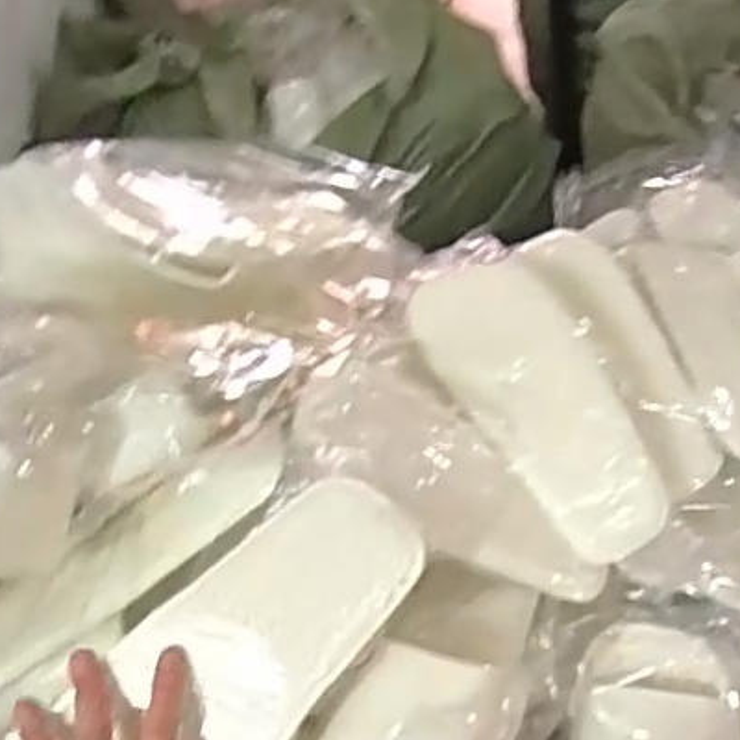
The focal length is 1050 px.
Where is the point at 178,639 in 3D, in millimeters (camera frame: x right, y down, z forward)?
(-100, 144, 582)

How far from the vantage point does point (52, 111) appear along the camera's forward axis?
189.2 centimetres

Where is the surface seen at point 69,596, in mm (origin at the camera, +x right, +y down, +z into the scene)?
(-175, 136, 661)

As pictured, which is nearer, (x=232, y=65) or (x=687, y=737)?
(x=687, y=737)

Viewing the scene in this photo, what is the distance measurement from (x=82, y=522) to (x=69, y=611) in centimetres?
5.3

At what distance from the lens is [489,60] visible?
5.938ft

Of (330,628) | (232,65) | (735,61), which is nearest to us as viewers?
(330,628)

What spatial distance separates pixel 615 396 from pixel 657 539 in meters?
0.103

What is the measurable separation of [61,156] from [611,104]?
1.336 metres

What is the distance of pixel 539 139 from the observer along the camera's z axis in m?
1.993

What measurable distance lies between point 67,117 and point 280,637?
1.495m

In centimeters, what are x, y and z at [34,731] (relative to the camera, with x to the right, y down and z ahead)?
(-17.2, 18.9, 57.9)

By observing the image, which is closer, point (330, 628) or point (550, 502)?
point (330, 628)

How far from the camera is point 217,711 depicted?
574mm

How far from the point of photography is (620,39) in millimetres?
1820

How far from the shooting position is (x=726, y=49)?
5.674ft

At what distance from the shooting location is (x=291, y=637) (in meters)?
0.576

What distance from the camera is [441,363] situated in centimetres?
71.5

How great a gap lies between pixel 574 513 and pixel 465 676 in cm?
13.1

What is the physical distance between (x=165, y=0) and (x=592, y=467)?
179.4 centimetres

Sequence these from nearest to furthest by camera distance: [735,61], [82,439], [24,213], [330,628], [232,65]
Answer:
[330,628] → [82,439] → [24,213] → [735,61] → [232,65]

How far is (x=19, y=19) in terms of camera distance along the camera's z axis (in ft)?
6.019

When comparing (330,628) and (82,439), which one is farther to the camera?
(82,439)
